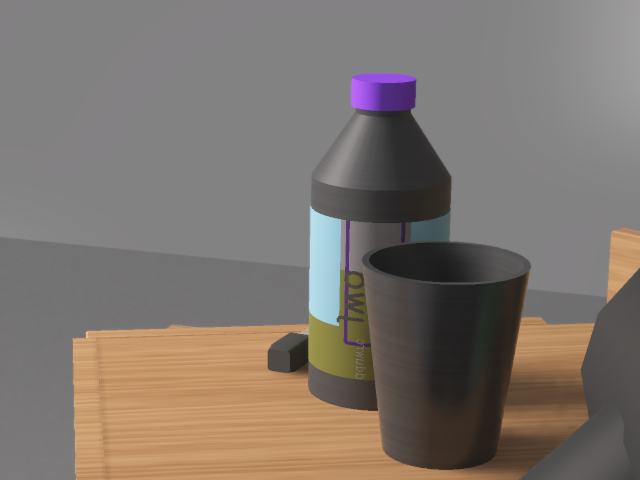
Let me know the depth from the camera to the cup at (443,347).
667 mm
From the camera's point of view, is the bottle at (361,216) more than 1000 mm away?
nope
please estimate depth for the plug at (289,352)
801 mm
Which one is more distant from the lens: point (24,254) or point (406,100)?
point (24,254)
